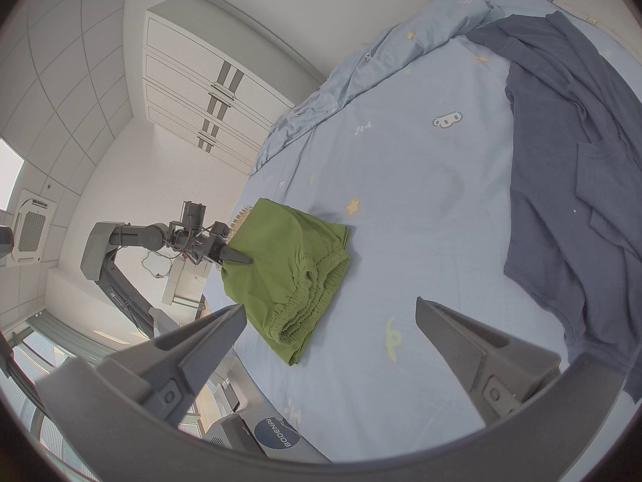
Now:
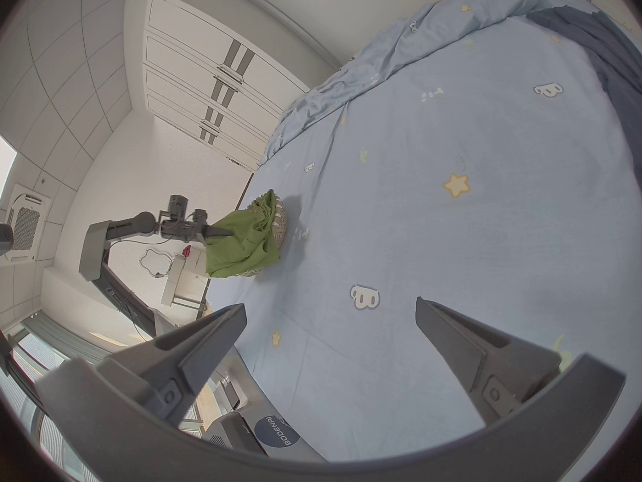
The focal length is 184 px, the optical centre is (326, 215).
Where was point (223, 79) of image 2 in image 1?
[217, 96]
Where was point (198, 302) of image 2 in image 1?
[197, 302]
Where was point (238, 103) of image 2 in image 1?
[232, 117]
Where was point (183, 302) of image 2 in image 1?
[183, 301]
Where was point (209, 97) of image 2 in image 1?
[205, 110]
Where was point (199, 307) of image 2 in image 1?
[198, 306]
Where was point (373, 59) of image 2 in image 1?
[335, 88]
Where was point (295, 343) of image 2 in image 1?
hidden
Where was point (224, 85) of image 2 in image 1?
[218, 101]
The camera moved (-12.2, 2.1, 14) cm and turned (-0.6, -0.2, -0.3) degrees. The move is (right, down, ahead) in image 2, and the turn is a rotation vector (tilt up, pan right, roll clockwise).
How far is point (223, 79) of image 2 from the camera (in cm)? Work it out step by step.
Match in image 1: (217, 96)
Lens distortion: too large to triangulate
Depth by eye ≈ 114.1 cm
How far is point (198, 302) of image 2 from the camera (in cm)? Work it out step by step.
Match in image 1: (197, 302)
Lens distortion: too large to triangulate
Depth by eye ≈ 271.2 cm
